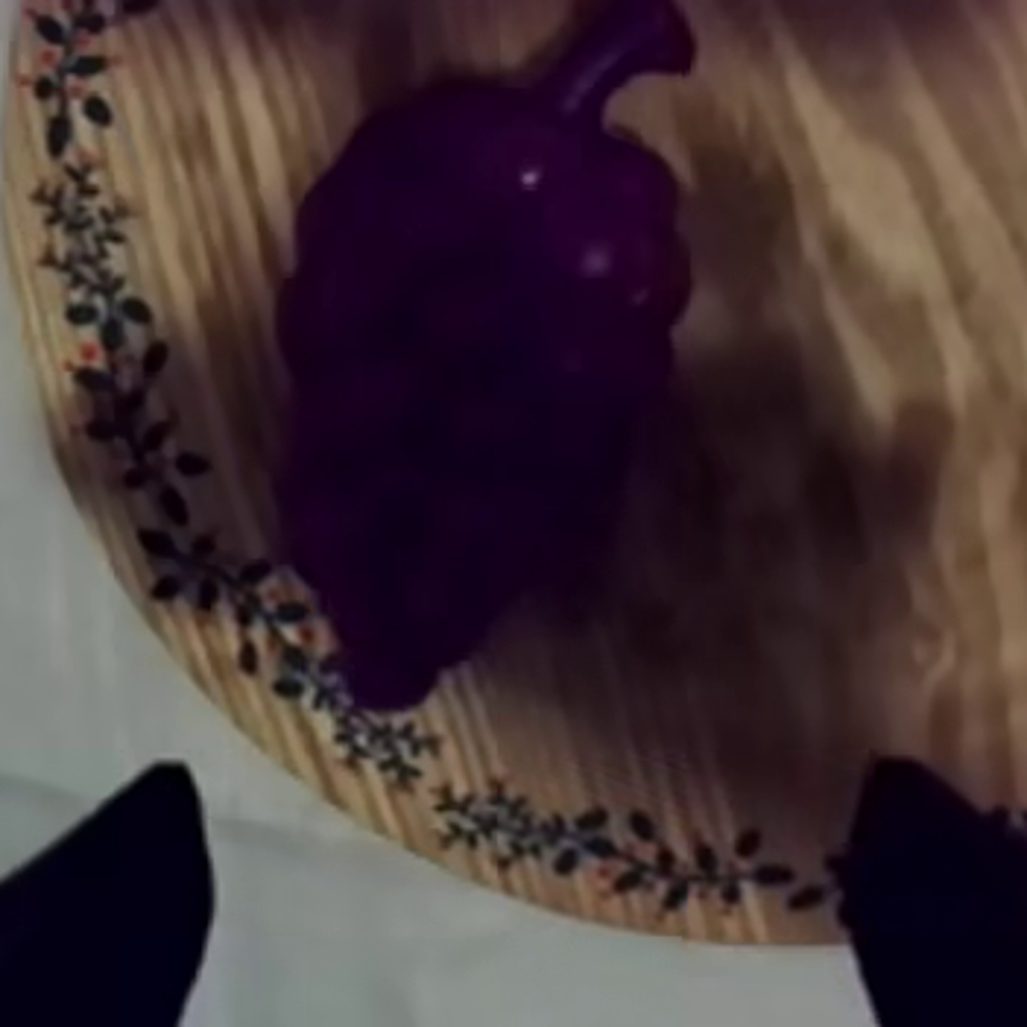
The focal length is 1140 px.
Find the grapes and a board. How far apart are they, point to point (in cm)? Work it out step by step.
Grapes: at (481, 381), depth ≈ 16.5 cm
Board: at (1019, 440), depth ≈ 20.2 cm
Offset in the image plane ≈ 9.7 cm
Depth offset = 20.2 - 16.5 = 3.7 cm
Straight-line distance = √(offset in the image plane² + depth offset²) = √(9.7² + 3.7²) = 10.4 cm
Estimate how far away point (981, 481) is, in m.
0.206
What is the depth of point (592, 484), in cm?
18.2
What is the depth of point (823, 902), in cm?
23.8
